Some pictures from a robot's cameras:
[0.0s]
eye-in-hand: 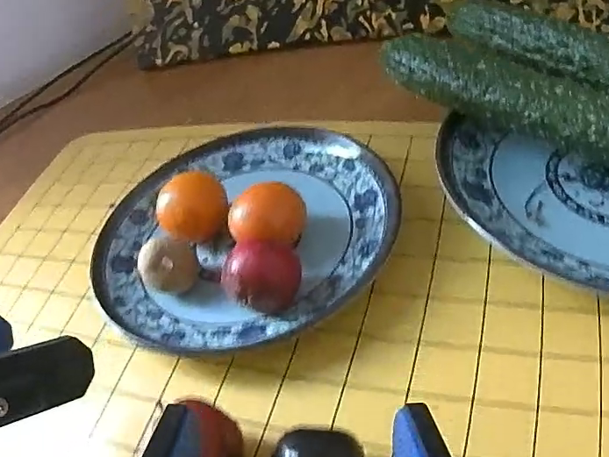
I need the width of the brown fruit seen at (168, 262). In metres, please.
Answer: 0.029 m
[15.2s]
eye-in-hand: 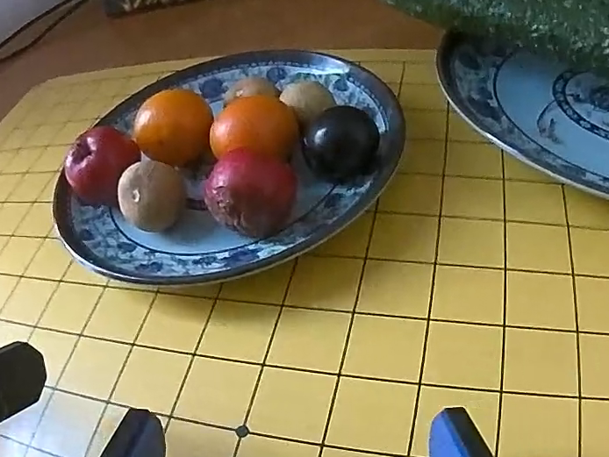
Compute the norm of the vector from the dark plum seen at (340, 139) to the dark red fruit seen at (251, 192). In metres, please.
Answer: 0.039 m
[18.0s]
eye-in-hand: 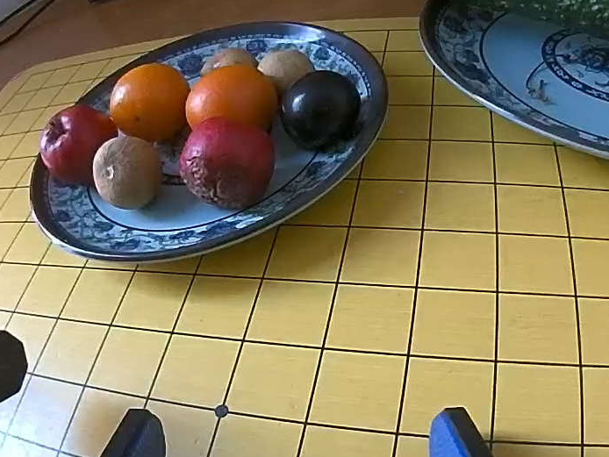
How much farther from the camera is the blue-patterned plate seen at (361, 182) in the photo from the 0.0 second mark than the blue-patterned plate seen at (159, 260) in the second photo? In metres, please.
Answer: 0.067 m
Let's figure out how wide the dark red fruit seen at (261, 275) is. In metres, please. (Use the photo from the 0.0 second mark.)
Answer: 0.030 m
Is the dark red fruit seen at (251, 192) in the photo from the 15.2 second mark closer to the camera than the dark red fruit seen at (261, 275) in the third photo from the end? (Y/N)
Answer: Y
